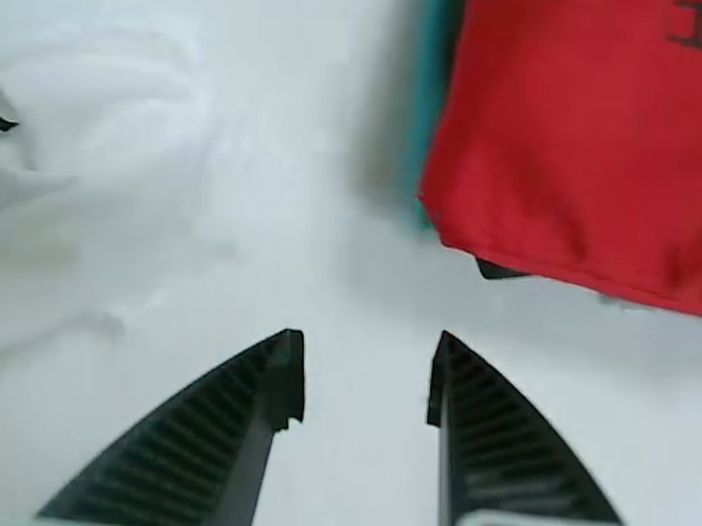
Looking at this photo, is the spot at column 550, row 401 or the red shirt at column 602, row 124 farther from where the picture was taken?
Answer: The spot at column 550, row 401 is the more distant one.
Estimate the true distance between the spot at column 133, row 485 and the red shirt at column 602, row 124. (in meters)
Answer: Estimated: 0.167 meters.
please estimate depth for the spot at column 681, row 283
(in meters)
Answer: Its depth is about 0.199 meters.
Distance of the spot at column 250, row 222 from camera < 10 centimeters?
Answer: no
